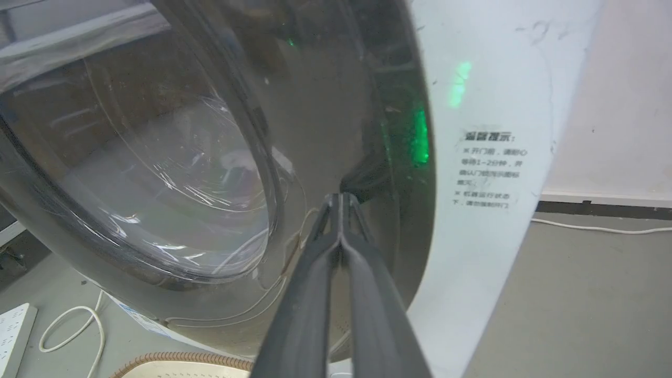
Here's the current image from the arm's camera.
The range from the camera to the spot at 537,50 is 10 cm.
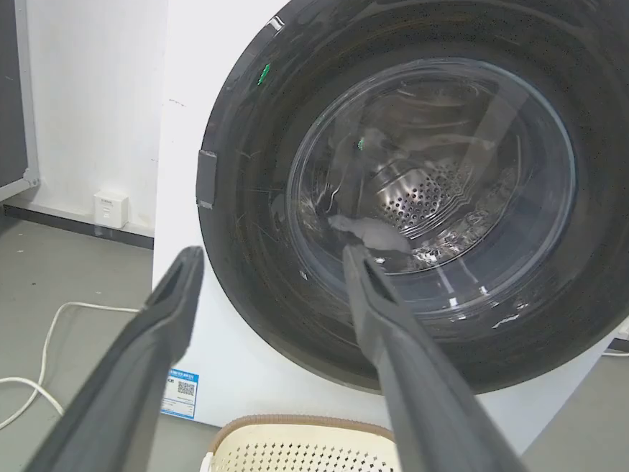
The range from the camera to the spot at 556,250 is 41 cm.
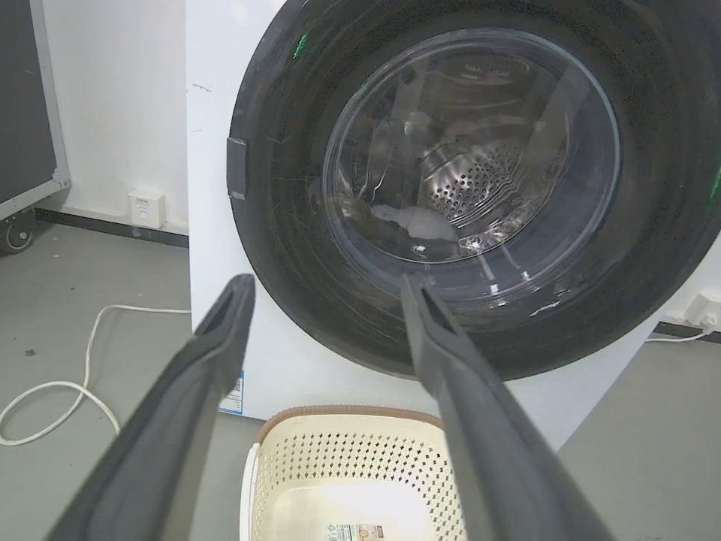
The range from the camera to the spot at 117,356 is 71 cm.
